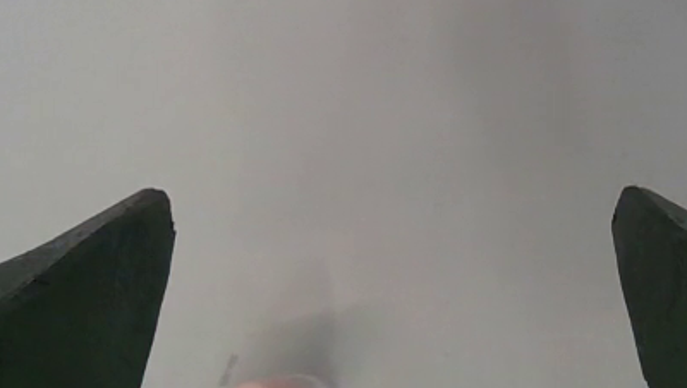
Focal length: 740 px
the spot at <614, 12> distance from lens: 27.0 centimeters.
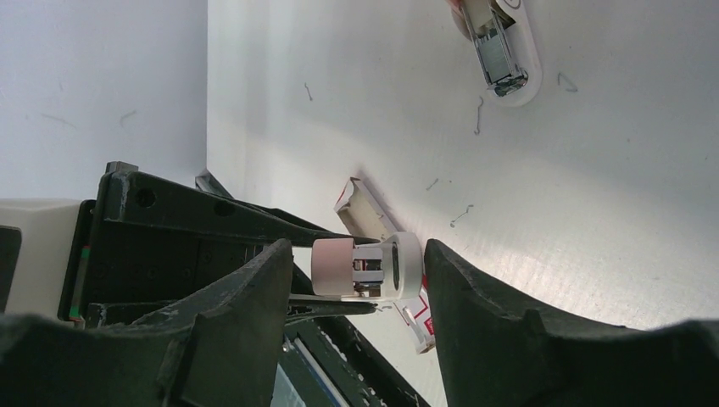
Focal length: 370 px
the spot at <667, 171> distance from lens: 14.6 centimeters.
